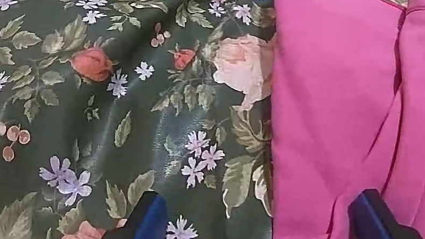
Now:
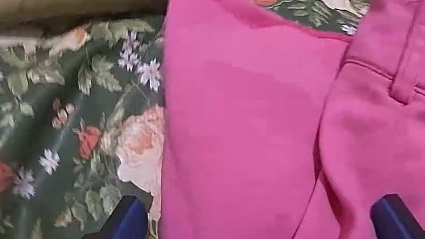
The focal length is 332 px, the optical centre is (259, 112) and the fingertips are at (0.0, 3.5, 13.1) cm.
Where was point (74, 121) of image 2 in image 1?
[169, 44]
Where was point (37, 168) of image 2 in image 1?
[132, 74]
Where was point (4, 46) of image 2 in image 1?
out of view
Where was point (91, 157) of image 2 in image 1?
[191, 62]
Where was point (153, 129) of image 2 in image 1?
[246, 49]
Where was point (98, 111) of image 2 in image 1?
[192, 39]
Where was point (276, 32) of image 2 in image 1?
out of view
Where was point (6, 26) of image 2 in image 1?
out of view
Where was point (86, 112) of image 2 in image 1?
[181, 40]
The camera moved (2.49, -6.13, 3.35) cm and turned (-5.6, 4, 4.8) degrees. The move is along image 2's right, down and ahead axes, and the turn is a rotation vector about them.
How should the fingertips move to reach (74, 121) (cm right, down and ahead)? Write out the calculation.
Match in image 1: (169, 44)
Lens distortion: noticeable, but triangulation still works here
With the camera's turn undone = (169, 44) rotated by (5.6, -4, -4.8) degrees = (134, 17)
Parallax in y = 17 − 121 = -104 px
Pixels from centre = 17 − 112 = -95 px
Depth = (focal length × move down − pixels from centre × move ahead) ÷ parallax = (332 × (-6.13) − (-95) × 3.35) ÷ (-104) = (-2035.16 − (-318.25)) ÷ (-104) = -1716.91 ÷ (-104) = 16.5 cm
Right of the camera ≈ -10.4 cm
Down from the camera ≈ 0.5 cm
From the fingertips = (right, down, depth) − fingertips = (-10.4, 0.5, 16.5) − (0.0, 3.5, 13.1) = (-10.4, -3.0, 3.4) cm
Between the fingers? no
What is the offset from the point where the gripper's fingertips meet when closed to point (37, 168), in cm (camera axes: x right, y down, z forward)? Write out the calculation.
Match in image 1: (132, 74)
Lens distortion: too large to triangulate
Depth ≈ 14.0 cm
Right of the camera ≈ -11.4 cm
Down from the camera ≈ 2.9 cm
From the fingertips = (right, down, depth) − fingertips = (-11.4, 2.9, 14.0) − (0.0, 3.5, 13.1) = (-11.4, -0.6, 0.9) cm
Between the fingers? no
